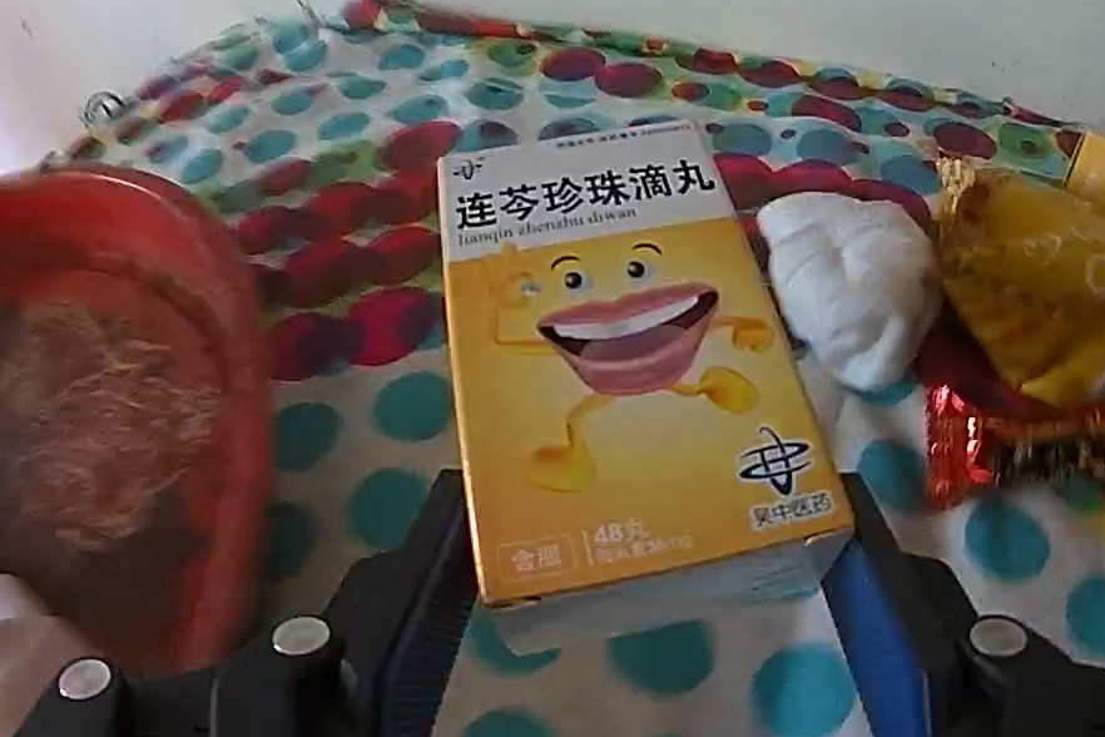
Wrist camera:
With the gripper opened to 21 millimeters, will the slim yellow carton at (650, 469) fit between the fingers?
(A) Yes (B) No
(B) No
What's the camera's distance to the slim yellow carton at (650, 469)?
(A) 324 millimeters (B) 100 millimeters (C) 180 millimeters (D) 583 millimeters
(B) 100 millimeters
